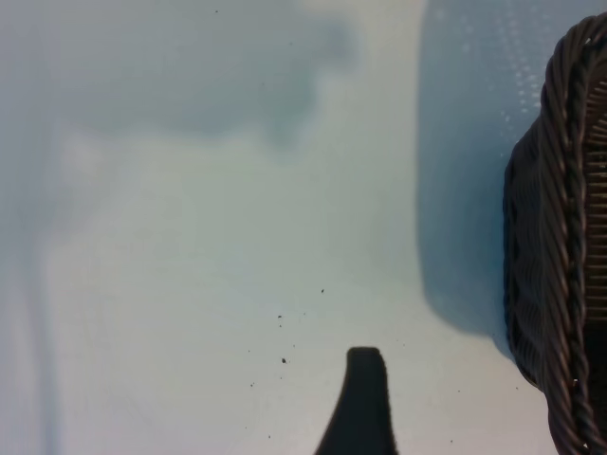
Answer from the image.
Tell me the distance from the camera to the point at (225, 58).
Approx. 8.7 inches.

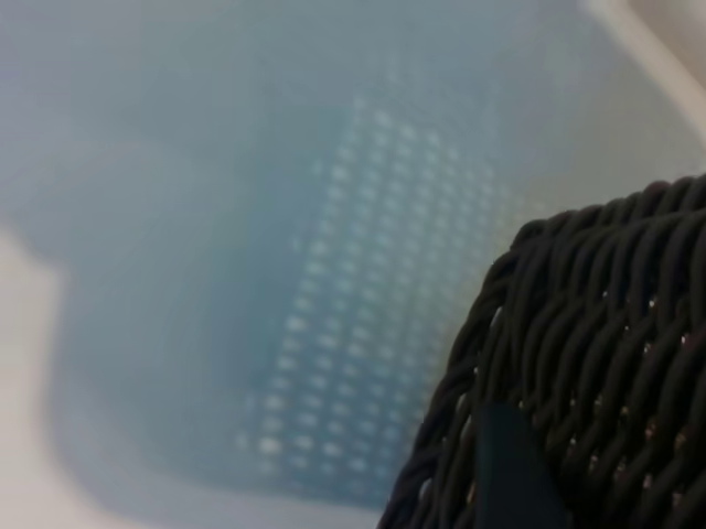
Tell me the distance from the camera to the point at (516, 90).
Approx. 6.9 inches.

